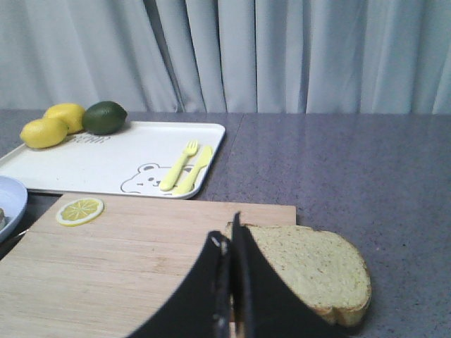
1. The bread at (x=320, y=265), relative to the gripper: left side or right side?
I'm going with right.
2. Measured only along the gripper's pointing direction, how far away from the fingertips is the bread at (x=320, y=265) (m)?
About 0.183 metres.
